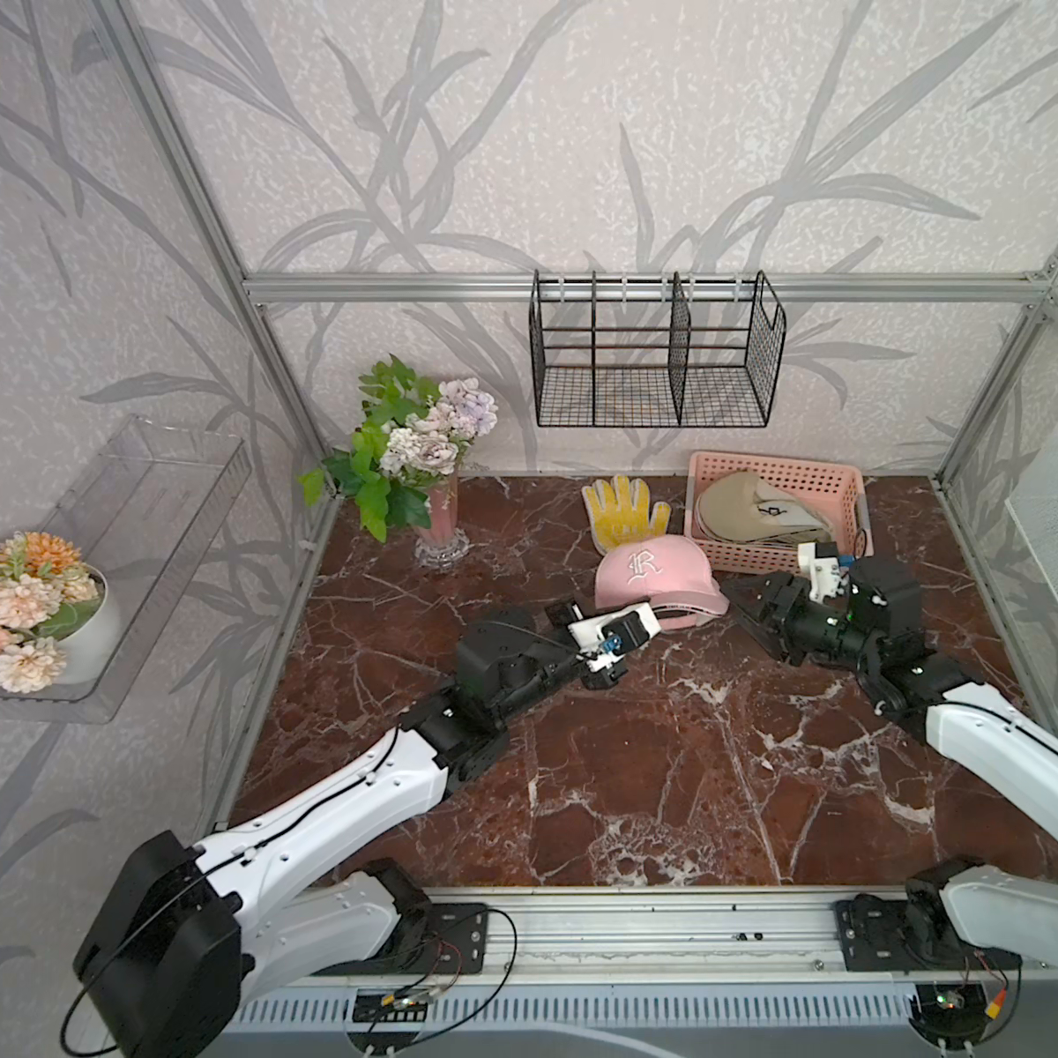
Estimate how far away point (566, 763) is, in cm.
88.4
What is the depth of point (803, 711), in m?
0.94
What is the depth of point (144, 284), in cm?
78.9
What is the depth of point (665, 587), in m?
0.76
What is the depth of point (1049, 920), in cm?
52.0
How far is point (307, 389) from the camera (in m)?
1.11
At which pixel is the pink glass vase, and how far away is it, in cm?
(443, 546), 108.6 cm
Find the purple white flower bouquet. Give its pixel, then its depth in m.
(414, 433), 0.852 m
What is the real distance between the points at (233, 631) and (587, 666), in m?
0.64
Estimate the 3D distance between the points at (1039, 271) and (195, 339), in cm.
120.4
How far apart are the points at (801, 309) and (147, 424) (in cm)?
91.6
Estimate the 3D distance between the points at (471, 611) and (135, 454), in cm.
49.1
